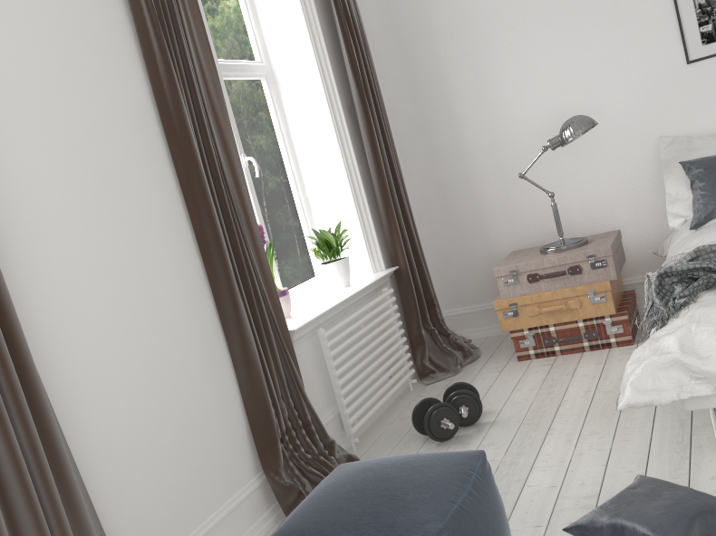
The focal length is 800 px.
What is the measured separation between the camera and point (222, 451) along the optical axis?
119 inches

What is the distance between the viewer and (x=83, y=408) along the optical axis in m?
2.46

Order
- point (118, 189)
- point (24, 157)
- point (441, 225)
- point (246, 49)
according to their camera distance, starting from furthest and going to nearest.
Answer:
point (441, 225) > point (246, 49) > point (118, 189) > point (24, 157)

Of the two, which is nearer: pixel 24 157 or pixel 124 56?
pixel 24 157

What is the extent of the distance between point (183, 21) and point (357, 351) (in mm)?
1860

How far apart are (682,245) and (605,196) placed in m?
0.98

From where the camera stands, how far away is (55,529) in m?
2.07

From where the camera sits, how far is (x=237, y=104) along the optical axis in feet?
14.0

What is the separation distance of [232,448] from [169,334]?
535 millimetres

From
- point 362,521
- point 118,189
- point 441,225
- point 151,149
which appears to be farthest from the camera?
point 441,225

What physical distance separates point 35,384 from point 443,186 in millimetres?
3487

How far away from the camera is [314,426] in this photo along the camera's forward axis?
344 centimetres

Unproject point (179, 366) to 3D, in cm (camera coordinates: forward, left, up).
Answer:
(290, 64, -35)

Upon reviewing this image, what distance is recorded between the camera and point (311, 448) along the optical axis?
10.8ft

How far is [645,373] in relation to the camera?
2618mm

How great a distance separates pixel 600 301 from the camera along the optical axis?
4278mm

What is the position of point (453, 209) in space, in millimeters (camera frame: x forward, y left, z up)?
(5234, -623, 381)

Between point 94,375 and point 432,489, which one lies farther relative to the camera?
point 94,375

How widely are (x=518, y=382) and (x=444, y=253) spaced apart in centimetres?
138

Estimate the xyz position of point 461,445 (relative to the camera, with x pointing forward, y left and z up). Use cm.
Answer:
(350, -45, -78)

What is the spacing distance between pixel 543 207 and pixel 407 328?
117 cm

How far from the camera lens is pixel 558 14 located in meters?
4.73

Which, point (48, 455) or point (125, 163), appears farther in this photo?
point (125, 163)
